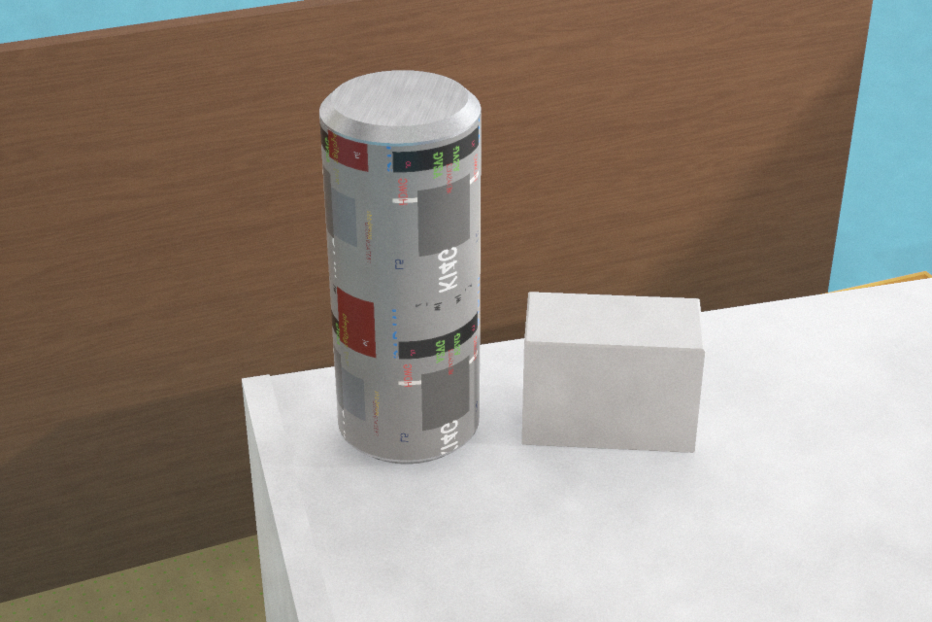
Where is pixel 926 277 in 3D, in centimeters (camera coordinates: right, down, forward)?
(44.3, -3.2, 138.7)

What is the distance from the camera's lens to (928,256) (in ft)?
9.648

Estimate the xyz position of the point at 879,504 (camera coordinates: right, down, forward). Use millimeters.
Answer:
(144, 68, 504)

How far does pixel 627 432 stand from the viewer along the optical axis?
0.526 metres

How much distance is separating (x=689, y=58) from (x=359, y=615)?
1075 millimetres

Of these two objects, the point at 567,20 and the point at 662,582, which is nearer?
the point at 662,582

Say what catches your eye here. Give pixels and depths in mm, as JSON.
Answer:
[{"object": "block", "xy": [612, 371], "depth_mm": 512}]

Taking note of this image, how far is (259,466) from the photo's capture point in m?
0.536

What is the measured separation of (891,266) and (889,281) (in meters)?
1.594

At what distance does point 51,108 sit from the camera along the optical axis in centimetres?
120.9

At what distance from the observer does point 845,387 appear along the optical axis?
0.564 m

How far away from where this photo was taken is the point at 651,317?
20.55 inches

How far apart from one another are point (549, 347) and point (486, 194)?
3.041 ft

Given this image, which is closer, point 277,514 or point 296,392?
point 277,514

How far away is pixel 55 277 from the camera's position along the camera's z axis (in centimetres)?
128.7

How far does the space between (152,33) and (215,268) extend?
0.781 feet

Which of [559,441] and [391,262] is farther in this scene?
[559,441]

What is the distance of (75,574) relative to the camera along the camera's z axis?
145.9 cm
